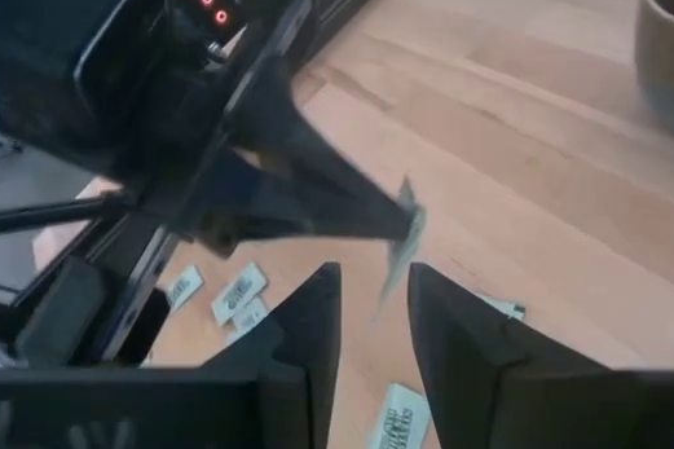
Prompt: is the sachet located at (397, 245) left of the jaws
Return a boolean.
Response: False

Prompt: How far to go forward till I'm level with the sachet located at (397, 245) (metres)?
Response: 0.054 m or so.

